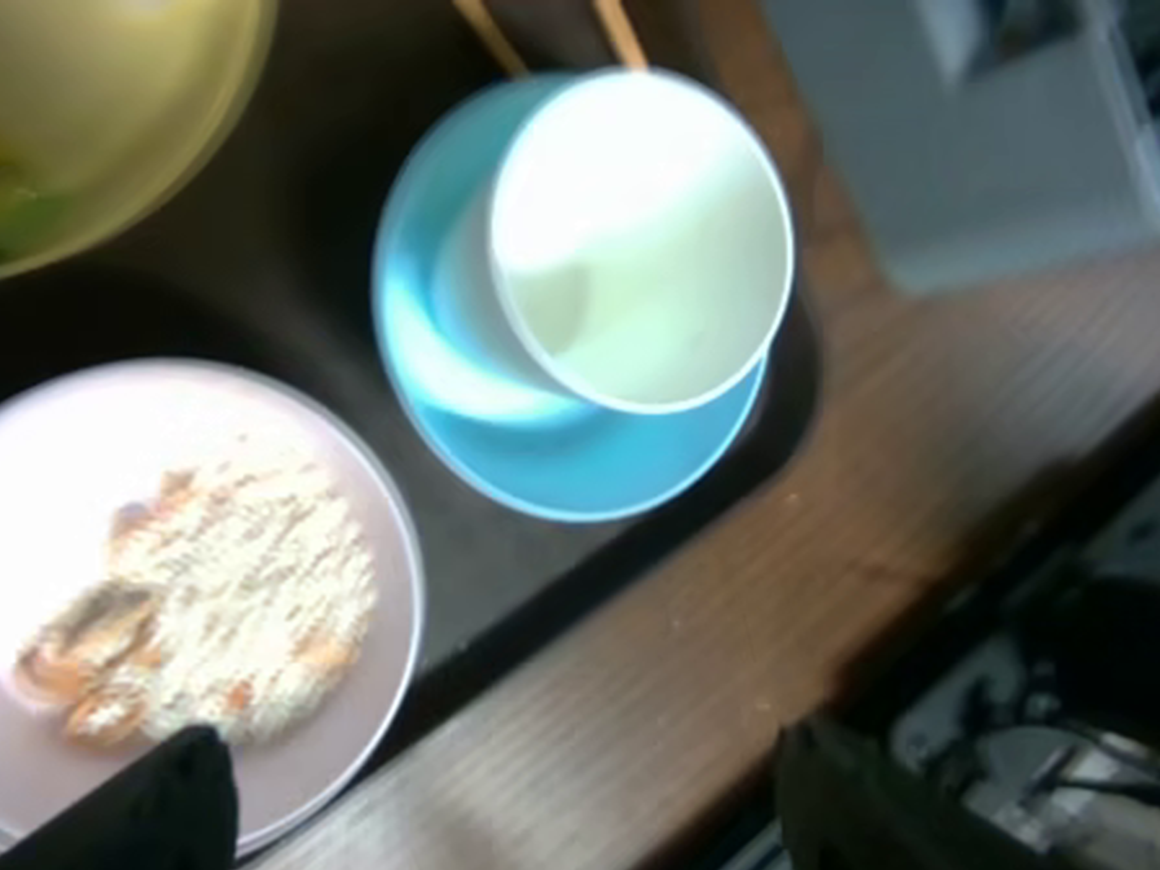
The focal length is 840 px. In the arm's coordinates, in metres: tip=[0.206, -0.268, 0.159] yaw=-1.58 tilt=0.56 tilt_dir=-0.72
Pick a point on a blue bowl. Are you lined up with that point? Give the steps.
Blue bowl: pixel (576, 462)
Where the gripper would land: (290, 566)
Offset right in the image ≈ 0.086 m
Offset up in the image ≈ 0.029 m
Image right, in the arm's axes = (cos(yaw), sin(yaw)) = (cos(-1.58), sin(-1.58)) = (-0.009, -1.000)
Image up, in the arm's axes = (-sin(yaw), cos(yaw)) = (1.000, -0.009)
Move = offset right × image right + offset up × image up = 0.086 × (-0.009, -1.000) + 0.029 × (1.000, -0.009) = (0.028, -0.086) m
Goal = tip + move = (0.206, -0.268) + (0.028, -0.086) = (0.234, -0.354) m
Distance to move = √(0.028² + (-0.086)²) = 0.090 m
Lined up (within 0.02 m)? 0.090 ≥ 0.02, so no
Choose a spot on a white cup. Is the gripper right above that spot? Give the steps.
White cup: pixel (599, 309)
Where the gripper would land: (290, 566)
Offset right in the image ≈ 0.095 m
Offset up in the image ≈ 0.077 m
Image right, in the arm's axes = (cos(yaw), sin(yaw)) = (cos(-1.58), sin(-1.58)) = (-0.009, -1.000)
Image up, in the arm's axes = (-sin(yaw), cos(yaw)) = (1.000, -0.009)
Move = offset right × image right + offset up × image up = 0.095 × (-0.009, -1.000) + 0.077 × (1.000, -0.009) = (0.076, -0.096) m
Goal = tip + move = (0.206, -0.268) + (0.076, -0.096) = (0.282, -0.364) m
Distance to move = √(0.076² + (-0.096)²) = 0.122 m
Lined up (within 0.02 m)? 0.122 ≥ 0.02, so no
